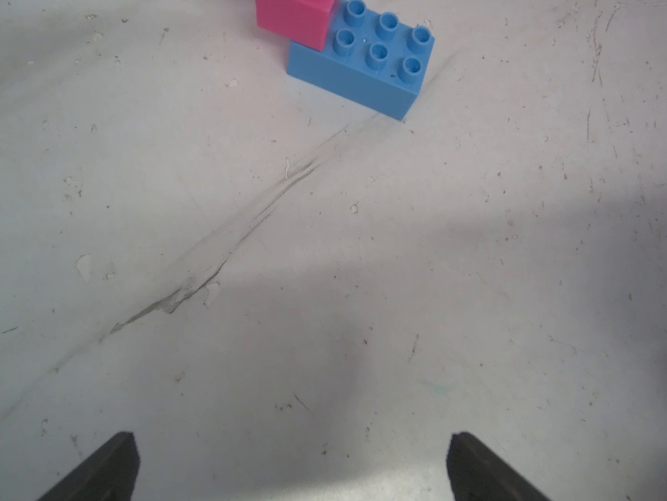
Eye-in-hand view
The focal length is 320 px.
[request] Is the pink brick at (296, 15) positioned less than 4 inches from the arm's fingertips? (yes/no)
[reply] No
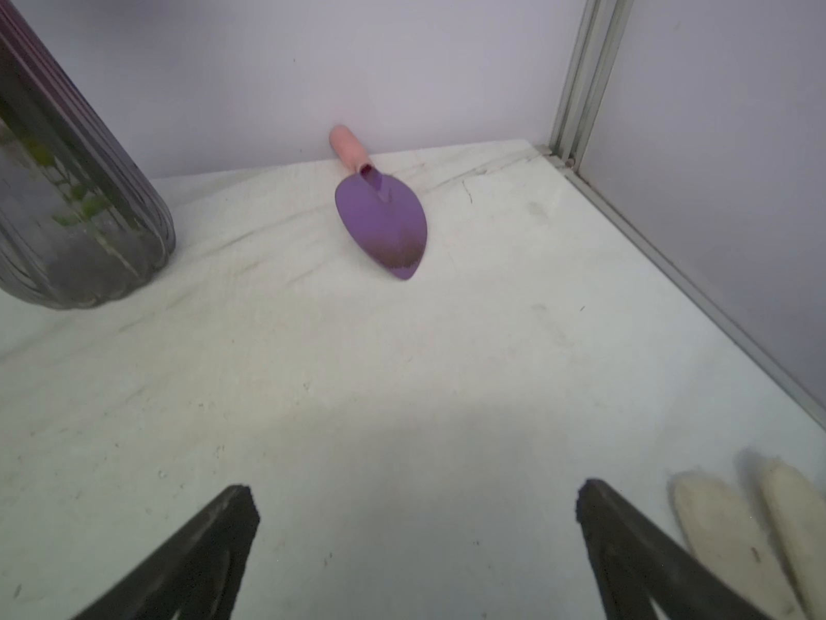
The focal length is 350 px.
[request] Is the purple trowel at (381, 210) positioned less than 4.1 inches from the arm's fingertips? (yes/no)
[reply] No
